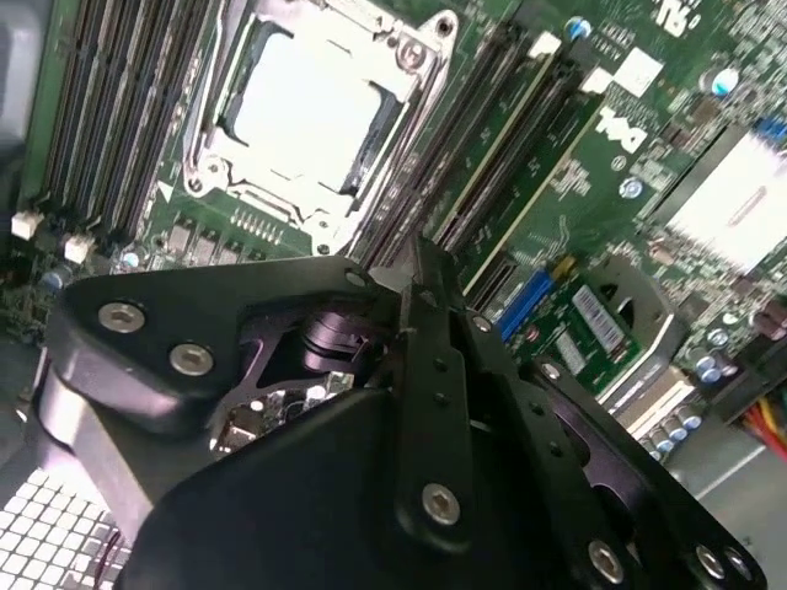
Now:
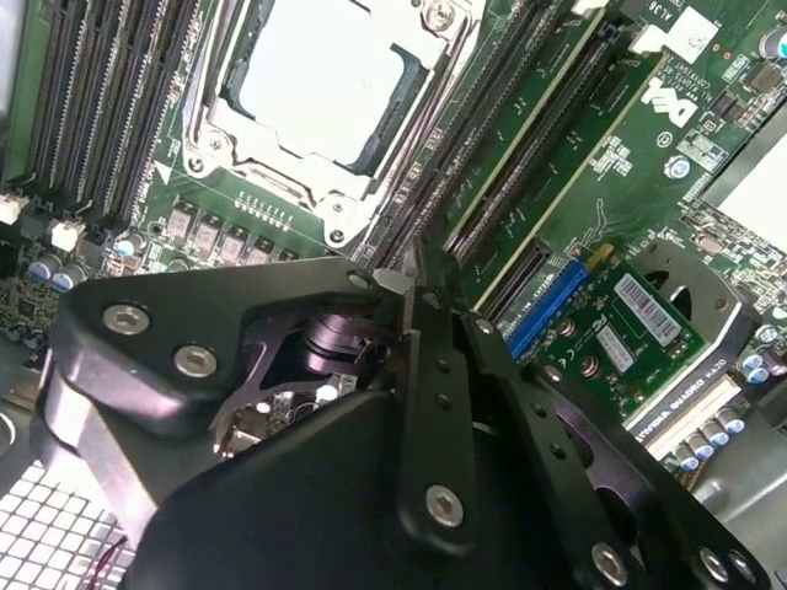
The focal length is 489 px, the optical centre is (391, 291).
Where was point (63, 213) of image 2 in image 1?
[75, 228]
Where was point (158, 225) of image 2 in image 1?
[160, 239]
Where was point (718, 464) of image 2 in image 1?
[678, 457]
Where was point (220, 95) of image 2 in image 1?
[217, 124]
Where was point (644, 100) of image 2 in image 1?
[599, 129]
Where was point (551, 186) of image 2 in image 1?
[514, 206]
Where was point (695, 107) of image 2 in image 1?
[645, 135]
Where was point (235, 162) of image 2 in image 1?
[230, 183]
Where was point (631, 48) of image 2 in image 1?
[581, 86]
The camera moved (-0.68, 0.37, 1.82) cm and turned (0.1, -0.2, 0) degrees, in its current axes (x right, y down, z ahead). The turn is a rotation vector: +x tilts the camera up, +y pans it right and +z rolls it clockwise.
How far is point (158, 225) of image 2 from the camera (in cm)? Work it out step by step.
In image 1: (160, 239)
Lens distortion: small
Without the rotation = (160, 239) rotated by (-0.1, 0.2, 0) degrees = (162, 240)
Disparity in y = 240 - 225 = 15 px
Pixels from centre = 240 - 291 = -51 px
Depth = (focal length × move down - pixels from centre × move ahead) / disparity = (489 × 0.37 - (-51) × 1.82) / 15 = (180.93 - (-92.82)) / 15 = 273.75 / 15 = 18.2 cm
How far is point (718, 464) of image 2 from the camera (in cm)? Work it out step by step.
In image 1: (678, 457)
Lens distortion: small
Without the rotation = (678, 457) rotated by (-0.1, 0.2, 0) degrees = (680, 458)
Disparity in x = 680 - 718 = -38 px
Pixels from centre = 680 - 391 = 289 px
Depth = (focal length × move right - pixels from centre × move ahead) / disparity = (489 × (-0.68) - 289 × 1.82) / (-38) = (-332.52 - 525.98) / (-38) = -858.5 / (-38) = 22.6 cm
